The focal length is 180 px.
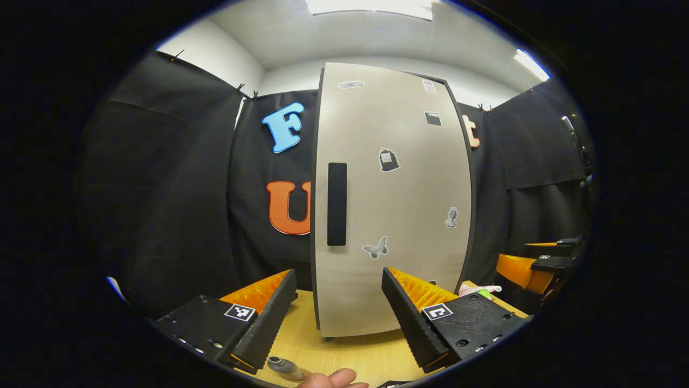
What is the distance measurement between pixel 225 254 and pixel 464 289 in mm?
1187

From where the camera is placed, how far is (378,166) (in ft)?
1.152

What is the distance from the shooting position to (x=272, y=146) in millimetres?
860

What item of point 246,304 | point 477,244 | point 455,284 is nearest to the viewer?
point 246,304

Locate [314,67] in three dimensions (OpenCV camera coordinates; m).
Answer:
(-0.251, -1.232, 1.066)

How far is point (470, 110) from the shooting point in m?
0.790

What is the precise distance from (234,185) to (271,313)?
0.932 metres

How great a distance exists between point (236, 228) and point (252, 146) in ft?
1.739

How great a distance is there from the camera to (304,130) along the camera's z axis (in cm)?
88.4

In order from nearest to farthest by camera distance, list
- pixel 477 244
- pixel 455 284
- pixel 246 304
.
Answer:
pixel 246 304
pixel 455 284
pixel 477 244

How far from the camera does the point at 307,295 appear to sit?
688 millimetres

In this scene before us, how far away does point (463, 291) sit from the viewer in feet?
1.531

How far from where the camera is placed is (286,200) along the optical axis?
80.2 centimetres

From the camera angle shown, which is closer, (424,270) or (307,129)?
(424,270)

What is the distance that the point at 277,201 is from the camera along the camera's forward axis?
801 mm

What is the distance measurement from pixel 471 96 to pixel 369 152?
1.400m

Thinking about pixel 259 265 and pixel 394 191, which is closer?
pixel 394 191

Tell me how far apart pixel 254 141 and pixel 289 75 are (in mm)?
790

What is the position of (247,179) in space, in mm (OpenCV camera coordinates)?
(-521, -93, 820)

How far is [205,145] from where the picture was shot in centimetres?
63.6

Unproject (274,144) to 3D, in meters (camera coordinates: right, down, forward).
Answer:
(-0.386, -0.318, 0.867)

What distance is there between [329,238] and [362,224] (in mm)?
74

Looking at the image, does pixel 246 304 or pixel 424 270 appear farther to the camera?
pixel 424 270
